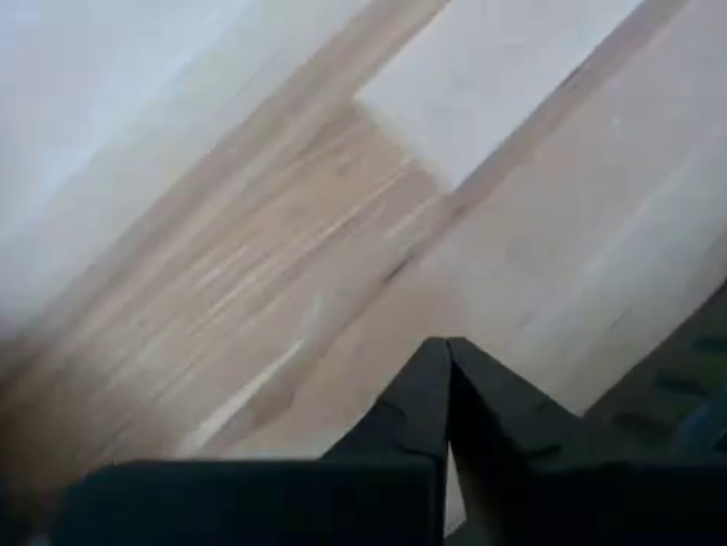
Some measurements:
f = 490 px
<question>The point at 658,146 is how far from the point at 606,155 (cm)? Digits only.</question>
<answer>1.7</answer>
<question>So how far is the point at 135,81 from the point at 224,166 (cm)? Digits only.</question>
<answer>4.0</answer>
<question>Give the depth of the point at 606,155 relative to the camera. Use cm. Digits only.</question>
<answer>14.7</answer>
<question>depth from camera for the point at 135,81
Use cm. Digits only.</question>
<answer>16.1</answer>
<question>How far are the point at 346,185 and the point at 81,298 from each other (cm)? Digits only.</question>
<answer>8.7</answer>
